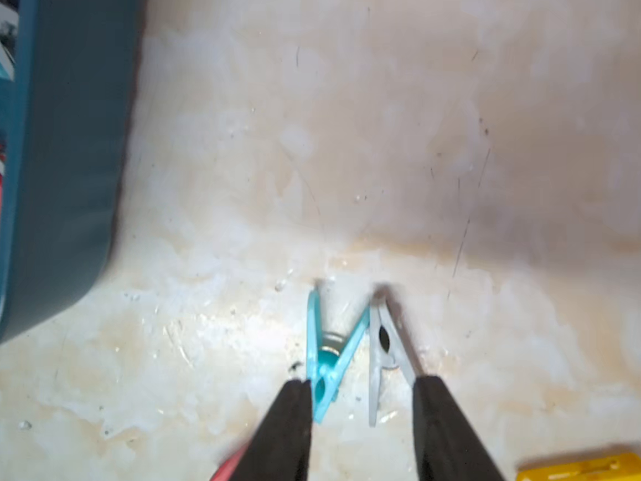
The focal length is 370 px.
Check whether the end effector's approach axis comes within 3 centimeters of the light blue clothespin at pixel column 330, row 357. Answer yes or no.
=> No
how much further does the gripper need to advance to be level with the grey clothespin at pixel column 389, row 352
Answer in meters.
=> Still 0.067 meters.
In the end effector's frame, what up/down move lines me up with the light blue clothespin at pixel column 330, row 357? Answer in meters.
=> The gripper should go 0.054 meters down.
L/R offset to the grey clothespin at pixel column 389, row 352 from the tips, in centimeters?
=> My estimate is 1.1 centimeters to the right.
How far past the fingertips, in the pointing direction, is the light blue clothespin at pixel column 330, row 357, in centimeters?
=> About 6.5 centimeters, forward only.
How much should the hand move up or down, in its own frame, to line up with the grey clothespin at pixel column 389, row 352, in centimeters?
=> It's 5.3 centimeters down.
